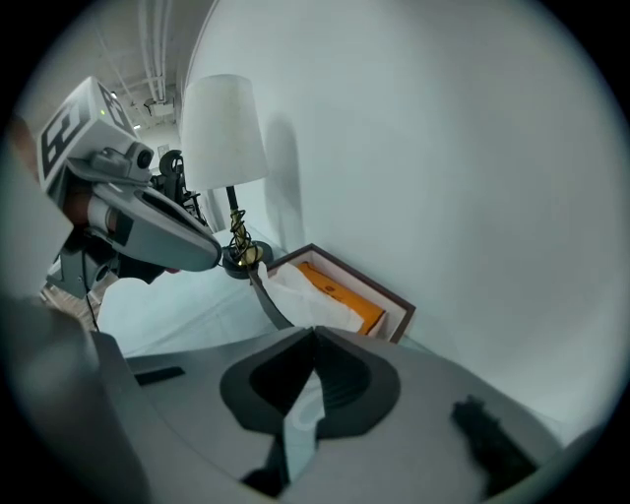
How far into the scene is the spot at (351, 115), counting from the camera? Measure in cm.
14.7
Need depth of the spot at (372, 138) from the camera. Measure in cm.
14.6
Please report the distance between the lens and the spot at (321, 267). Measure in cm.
25.4
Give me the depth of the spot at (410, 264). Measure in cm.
17.4
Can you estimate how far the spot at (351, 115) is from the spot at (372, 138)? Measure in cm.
4.4
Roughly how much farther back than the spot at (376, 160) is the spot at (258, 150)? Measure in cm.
4.9
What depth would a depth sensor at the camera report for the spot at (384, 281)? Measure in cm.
21.4
